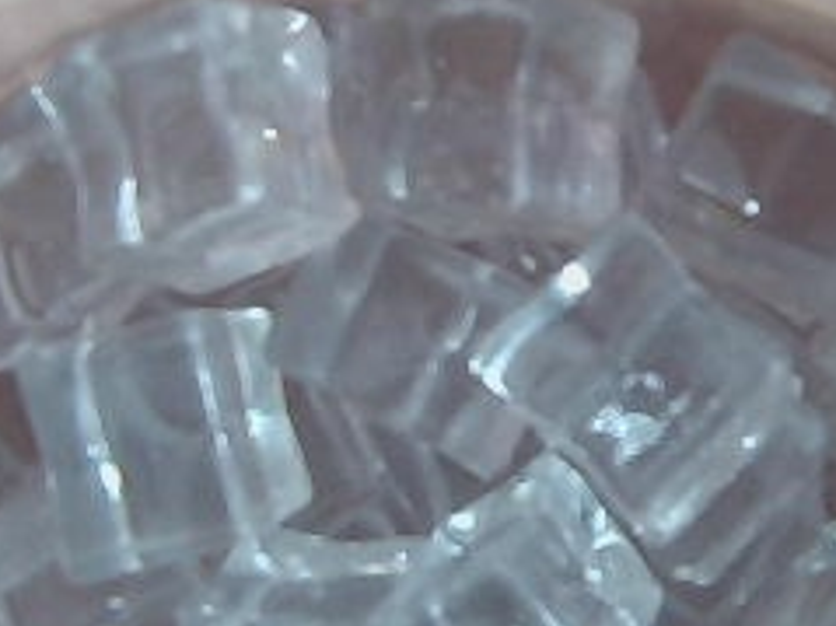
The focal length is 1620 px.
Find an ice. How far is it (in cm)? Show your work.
Position in the image: (159, 414)
Edges: (48, 466), (286, 409)
Size in the image = sqrt((286 - 48)^2 + (466 - 409)^2) = 245 px
Real size: about 2.4 cm
Depth = focal length * real size / size in the image = 1620 * 2.4 / 245 = 15.9 cm
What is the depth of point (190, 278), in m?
0.166
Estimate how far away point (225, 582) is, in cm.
17.7
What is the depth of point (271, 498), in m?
0.171
